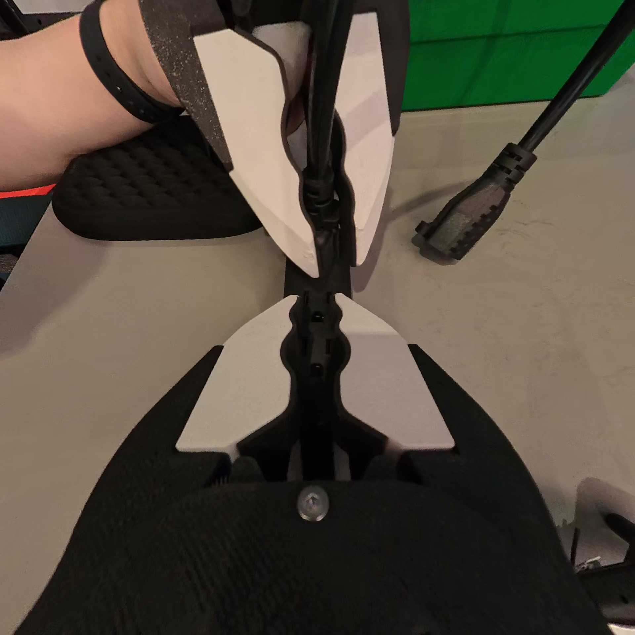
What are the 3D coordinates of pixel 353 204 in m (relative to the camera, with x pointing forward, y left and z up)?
(0.116, -0.016, 0.049)

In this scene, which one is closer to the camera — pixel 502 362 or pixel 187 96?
pixel 187 96

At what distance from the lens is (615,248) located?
17.9 centimetres

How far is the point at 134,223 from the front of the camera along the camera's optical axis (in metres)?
0.192

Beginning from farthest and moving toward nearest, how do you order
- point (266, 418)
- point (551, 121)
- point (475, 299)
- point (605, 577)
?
point (475, 299) → point (551, 121) → point (605, 577) → point (266, 418)

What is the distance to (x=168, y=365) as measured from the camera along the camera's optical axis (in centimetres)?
16.2

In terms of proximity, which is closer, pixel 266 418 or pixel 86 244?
pixel 266 418

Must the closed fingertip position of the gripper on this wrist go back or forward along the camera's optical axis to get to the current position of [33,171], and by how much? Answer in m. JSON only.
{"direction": "forward", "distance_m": 0.078}

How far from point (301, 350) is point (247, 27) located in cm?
12.9

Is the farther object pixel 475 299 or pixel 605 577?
pixel 475 299

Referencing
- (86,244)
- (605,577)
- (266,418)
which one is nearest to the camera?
(266,418)

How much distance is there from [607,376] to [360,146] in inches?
7.04

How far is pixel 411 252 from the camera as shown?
0.187 m

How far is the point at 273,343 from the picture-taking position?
0.098 metres

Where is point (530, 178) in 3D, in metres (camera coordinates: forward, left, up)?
(0.209, -0.167, 0.109)

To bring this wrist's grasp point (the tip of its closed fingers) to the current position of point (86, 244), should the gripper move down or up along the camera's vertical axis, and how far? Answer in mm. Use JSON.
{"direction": "up", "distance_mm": 50}

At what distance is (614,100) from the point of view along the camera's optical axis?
0.792ft

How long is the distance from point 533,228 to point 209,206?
0.231 meters

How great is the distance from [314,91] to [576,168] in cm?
24.6

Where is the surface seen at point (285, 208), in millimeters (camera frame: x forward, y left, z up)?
(110, 13, 45)

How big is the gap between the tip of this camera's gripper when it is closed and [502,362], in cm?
11.2

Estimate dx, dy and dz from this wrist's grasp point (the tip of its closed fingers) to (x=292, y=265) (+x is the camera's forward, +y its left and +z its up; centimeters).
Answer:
(0.8, 1.4, 2.4)

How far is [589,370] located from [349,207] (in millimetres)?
161

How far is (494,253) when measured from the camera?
18.3 cm

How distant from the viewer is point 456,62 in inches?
8.43

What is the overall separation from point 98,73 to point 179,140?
5.6cm

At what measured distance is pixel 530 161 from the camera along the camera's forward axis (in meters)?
0.138
